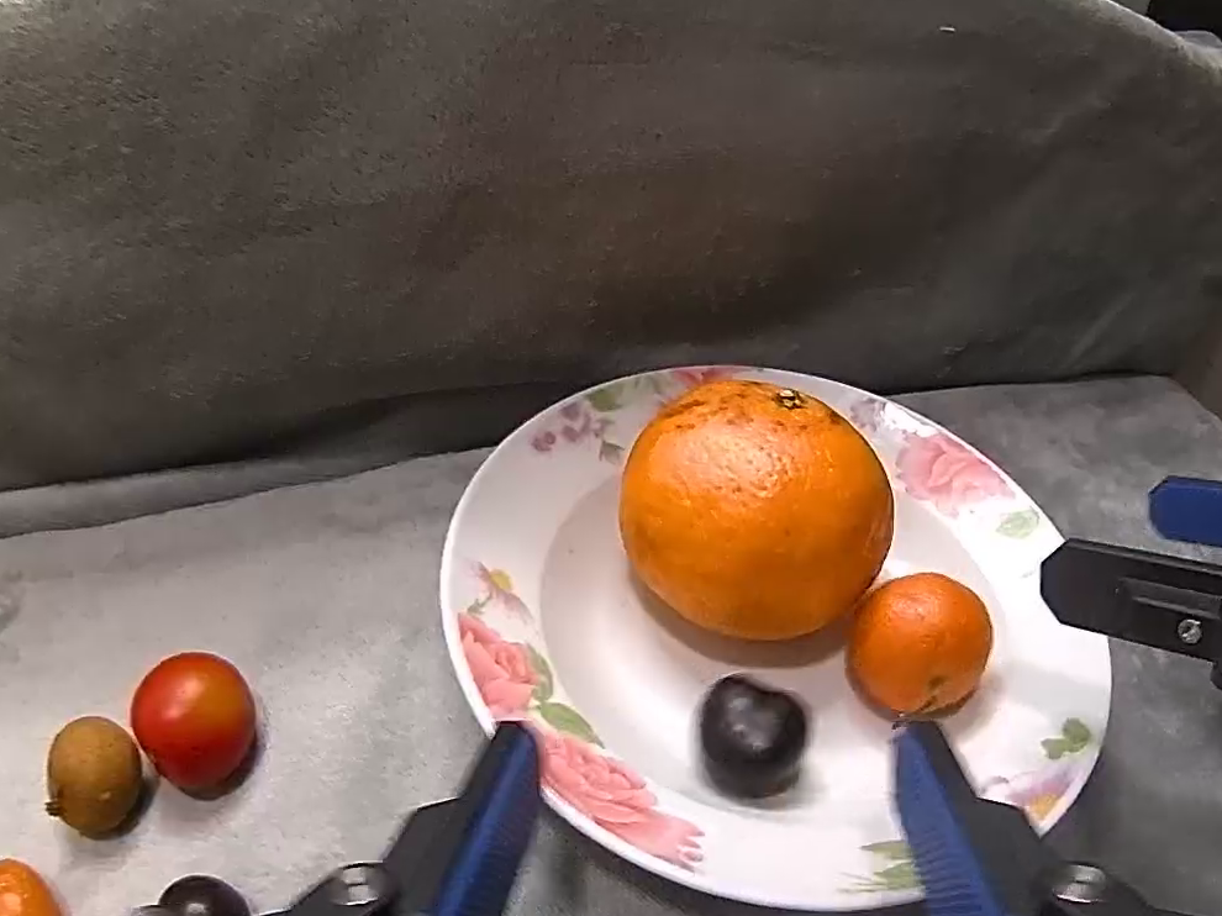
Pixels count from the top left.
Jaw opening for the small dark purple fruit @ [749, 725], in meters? 0.025 m
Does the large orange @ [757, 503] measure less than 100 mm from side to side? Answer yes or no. Yes
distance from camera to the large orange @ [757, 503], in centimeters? 17.2 cm
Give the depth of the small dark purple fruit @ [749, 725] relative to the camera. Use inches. 6.6 in
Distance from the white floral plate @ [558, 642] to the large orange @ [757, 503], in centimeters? 6.0 cm
